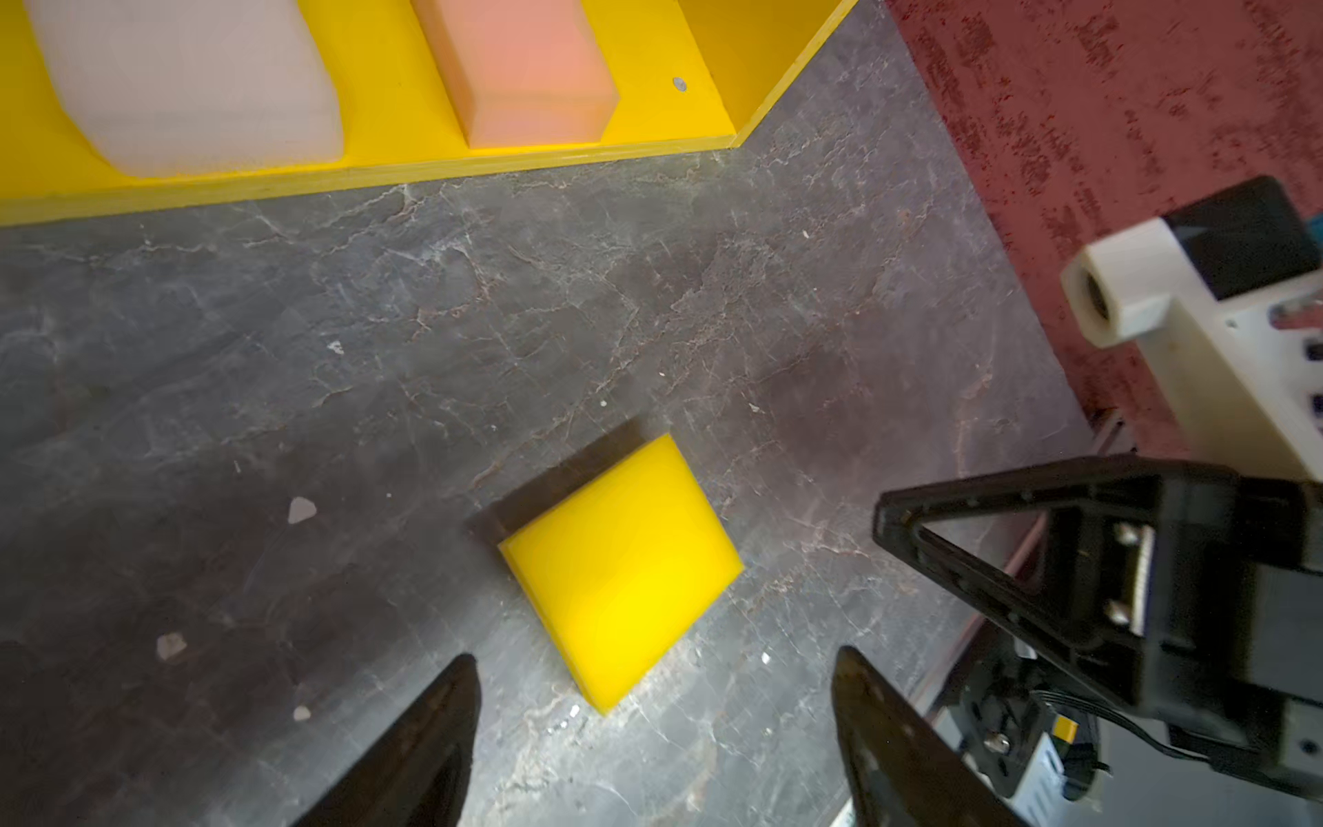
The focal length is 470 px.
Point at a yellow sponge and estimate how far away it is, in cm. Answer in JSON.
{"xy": [627, 561], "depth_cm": 19.4}
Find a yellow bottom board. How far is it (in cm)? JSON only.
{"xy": [402, 127], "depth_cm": 20.6}
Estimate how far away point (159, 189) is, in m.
0.16
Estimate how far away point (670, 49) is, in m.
0.30
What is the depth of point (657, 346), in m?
0.26
